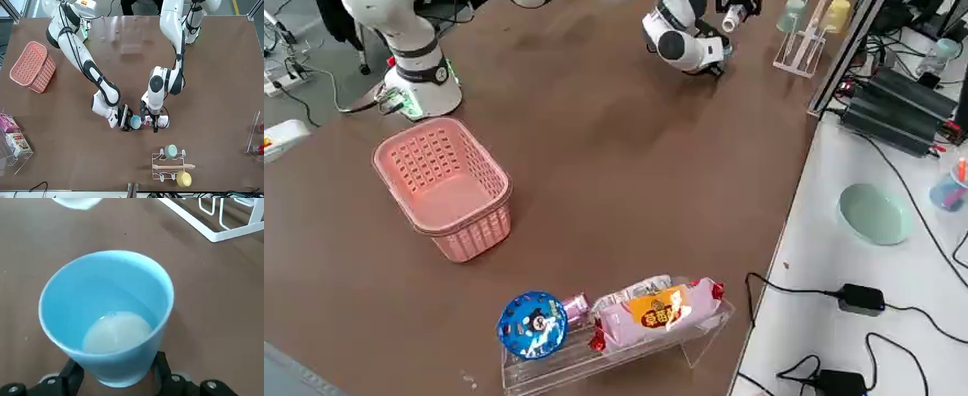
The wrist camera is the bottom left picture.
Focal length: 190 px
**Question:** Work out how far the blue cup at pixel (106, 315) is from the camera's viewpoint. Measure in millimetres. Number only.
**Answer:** 170

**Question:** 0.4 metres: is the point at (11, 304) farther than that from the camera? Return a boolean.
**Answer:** False

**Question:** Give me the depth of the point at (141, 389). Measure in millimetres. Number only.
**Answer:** 151

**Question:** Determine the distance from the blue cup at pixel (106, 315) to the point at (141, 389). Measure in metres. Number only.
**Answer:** 0.066

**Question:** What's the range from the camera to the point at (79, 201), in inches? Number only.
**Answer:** 5.7

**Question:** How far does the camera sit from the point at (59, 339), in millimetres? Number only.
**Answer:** 113

